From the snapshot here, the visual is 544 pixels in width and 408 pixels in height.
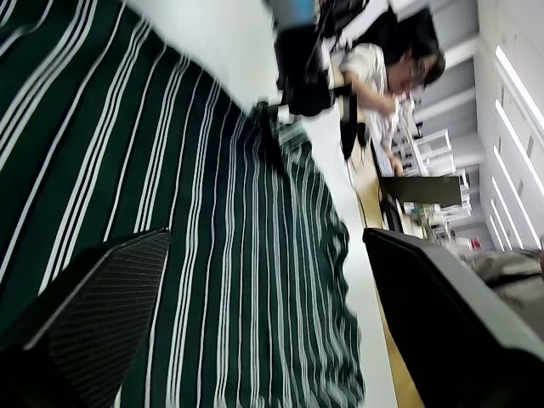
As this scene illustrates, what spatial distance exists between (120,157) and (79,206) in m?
0.04

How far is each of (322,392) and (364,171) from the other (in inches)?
24.30

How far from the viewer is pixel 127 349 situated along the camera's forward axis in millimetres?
74

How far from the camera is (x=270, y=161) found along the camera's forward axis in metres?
0.34

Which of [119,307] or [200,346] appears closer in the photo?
[119,307]

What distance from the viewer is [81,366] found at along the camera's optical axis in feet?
0.19

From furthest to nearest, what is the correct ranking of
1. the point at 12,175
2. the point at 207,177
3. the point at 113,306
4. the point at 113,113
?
the point at 207,177 > the point at 113,113 > the point at 12,175 > the point at 113,306

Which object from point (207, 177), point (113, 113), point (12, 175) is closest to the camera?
point (12, 175)

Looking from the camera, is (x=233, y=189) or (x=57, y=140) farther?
(x=233, y=189)

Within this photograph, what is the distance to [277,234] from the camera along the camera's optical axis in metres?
0.31

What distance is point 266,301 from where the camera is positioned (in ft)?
0.85

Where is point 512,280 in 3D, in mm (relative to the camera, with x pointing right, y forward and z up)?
(753, 795, -188)

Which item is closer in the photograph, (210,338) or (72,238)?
(72,238)

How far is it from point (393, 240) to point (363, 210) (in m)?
0.60

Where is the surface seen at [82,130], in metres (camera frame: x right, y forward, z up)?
(-0.116, 0.159, 0.055)

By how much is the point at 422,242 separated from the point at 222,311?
173mm

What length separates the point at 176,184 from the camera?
20.8 cm

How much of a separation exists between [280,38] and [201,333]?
0.27 m

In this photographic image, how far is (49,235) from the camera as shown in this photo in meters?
0.13

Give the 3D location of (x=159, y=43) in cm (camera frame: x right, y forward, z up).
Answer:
(-9.9, 23.2, 15.8)

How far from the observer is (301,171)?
40.1 centimetres

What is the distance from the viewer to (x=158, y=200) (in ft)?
0.62

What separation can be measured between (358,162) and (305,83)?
51.4 centimetres
